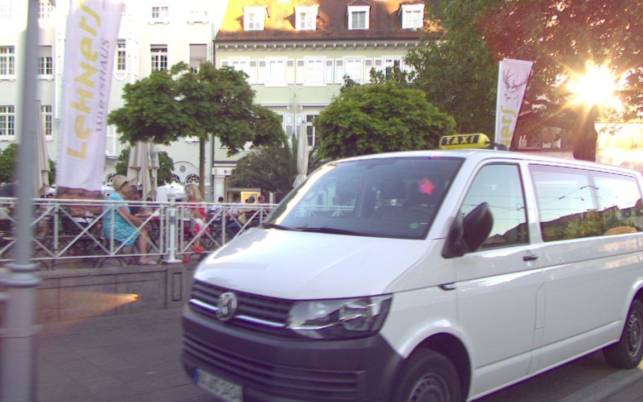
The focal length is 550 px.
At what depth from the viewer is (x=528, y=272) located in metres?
4.05

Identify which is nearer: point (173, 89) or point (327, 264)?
point (327, 264)

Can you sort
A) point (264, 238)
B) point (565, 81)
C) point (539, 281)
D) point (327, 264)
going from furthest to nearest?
point (565, 81) > point (539, 281) > point (264, 238) > point (327, 264)

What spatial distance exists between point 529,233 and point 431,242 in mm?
1176

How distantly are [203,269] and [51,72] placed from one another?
5.86 feet

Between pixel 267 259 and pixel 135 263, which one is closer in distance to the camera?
pixel 267 259

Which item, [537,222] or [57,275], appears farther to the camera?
[57,275]

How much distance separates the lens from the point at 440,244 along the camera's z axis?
133 inches

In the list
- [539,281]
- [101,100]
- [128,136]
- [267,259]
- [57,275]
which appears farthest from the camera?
[128,136]

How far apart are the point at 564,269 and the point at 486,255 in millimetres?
1092

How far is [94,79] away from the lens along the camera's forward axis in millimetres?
6940

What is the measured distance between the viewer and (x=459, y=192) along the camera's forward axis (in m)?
3.61

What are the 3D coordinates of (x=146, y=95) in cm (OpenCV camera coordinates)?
(-257, -149, 795)

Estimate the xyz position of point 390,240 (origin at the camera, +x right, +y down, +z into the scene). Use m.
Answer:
(0.40, 0.23, 3.34)

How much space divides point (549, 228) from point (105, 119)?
253 inches

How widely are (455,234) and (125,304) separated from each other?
490 cm

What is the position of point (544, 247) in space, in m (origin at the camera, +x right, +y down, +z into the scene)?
(1.62, 0.33, 4.22)

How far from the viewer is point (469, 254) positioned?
3533 millimetres

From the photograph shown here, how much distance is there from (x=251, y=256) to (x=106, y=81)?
4.80m

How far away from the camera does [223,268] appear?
361cm

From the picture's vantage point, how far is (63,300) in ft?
20.9

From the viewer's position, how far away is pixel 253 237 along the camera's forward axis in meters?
3.91

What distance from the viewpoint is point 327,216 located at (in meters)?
3.97
